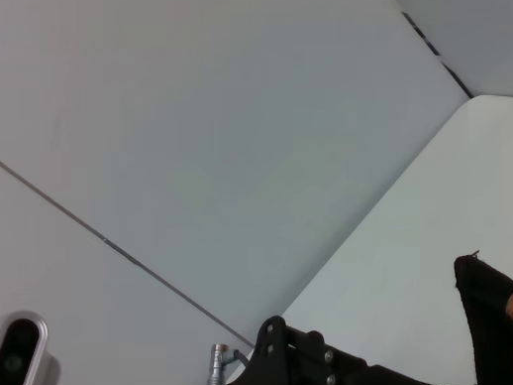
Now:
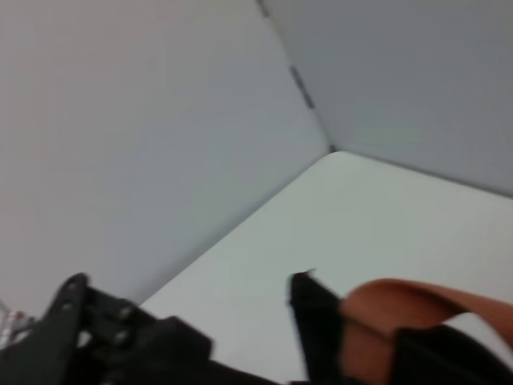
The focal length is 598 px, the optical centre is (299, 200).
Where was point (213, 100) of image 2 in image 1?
[336, 74]
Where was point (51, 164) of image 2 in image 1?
[203, 169]
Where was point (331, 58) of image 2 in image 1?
[449, 1]
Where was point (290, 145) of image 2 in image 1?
[422, 100]
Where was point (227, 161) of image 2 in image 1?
[361, 131]
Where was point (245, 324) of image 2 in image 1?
[410, 292]
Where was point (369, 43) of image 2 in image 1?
out of view
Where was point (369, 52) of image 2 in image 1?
out of view
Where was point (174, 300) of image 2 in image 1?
[337, 275]
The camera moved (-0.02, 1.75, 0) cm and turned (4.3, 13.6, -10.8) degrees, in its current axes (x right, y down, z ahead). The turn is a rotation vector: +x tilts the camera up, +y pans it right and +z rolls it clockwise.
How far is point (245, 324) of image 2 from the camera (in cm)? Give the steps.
Match in image 1: (410, 292)
Lens distortion: small
With the camera's turn undone = (410, 292) rotated by (-4.3, -13.6, 10.8) degrees = (245, 343)
Disparity in y = 343 - 324 = 19 px
Pixels from centre = 343 - 200 = 143 px
Depth = (focal length * move down - pixels from centre * move ahead) / disparity = (598 * 1.75 - 143 * 0) / 19 = (1046.5 - 0) / 19 = 1046.5 / 19 = 55.1 cm
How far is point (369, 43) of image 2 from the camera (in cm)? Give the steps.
Match in image 1: out of view, so can't triangulate
Estimated depth: about 56.0 cm
